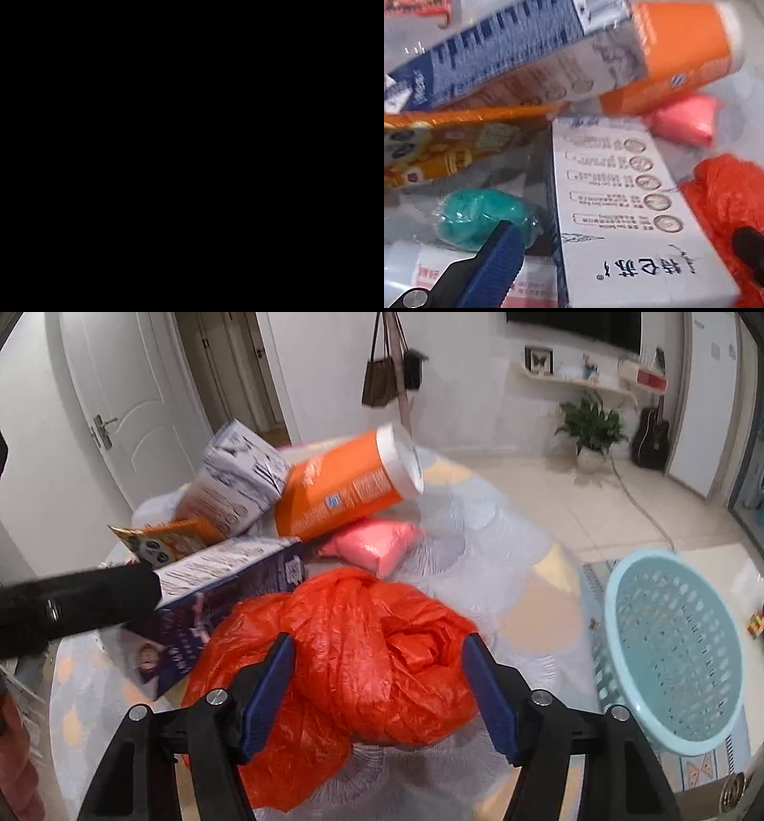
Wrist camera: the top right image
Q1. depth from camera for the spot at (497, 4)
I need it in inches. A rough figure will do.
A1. 11

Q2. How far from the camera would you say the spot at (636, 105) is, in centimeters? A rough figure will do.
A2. 20

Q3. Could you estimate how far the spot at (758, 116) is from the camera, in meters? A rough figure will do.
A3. 0.26

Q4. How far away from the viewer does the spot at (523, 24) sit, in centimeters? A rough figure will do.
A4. 14

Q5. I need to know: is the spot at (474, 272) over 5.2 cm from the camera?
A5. Yep

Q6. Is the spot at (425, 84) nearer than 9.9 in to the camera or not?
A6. Yep

